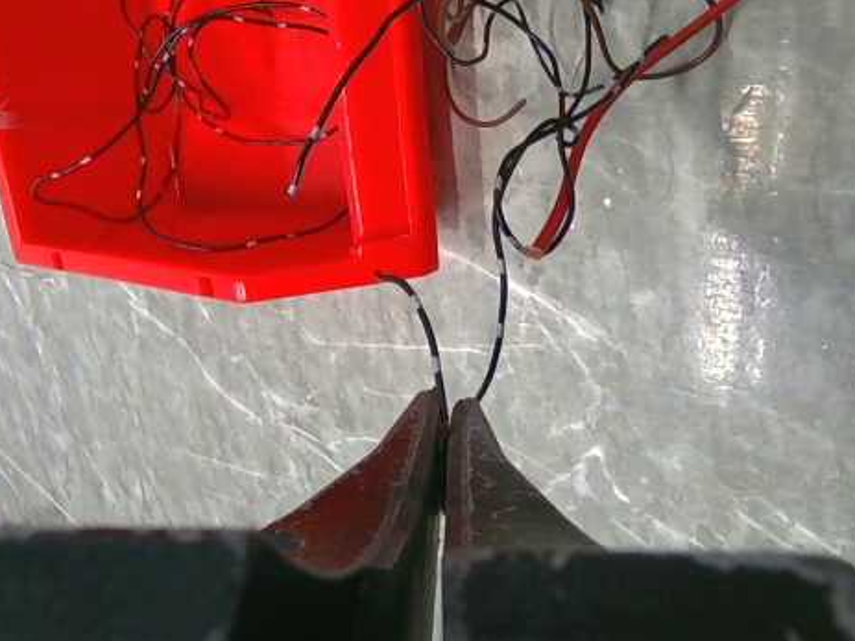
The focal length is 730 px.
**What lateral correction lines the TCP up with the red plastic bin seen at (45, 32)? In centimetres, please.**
17.1 centimetres left

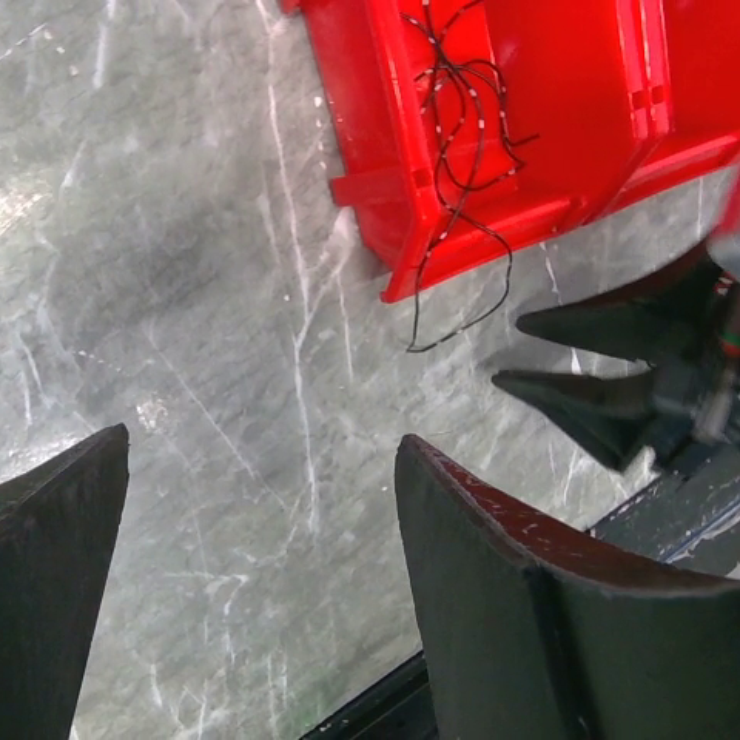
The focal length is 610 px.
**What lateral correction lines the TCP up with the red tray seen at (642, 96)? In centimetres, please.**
15.7 centimetres right

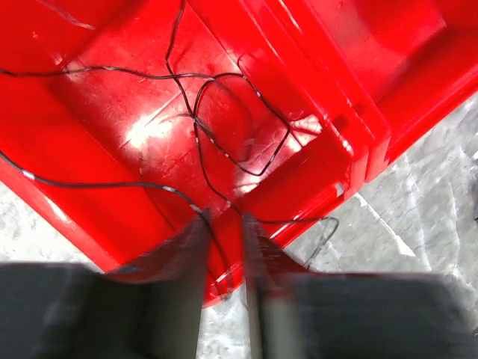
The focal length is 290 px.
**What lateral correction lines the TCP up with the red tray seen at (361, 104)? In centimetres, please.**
5.5 centimetres right

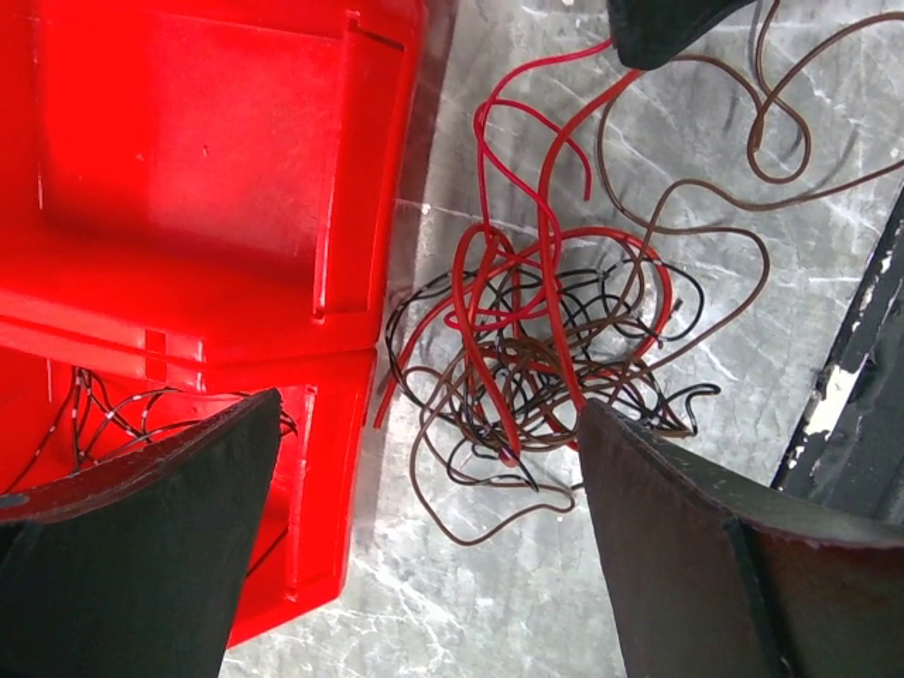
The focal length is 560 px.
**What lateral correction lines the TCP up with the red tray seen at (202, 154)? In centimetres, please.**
10.0 centimetres left

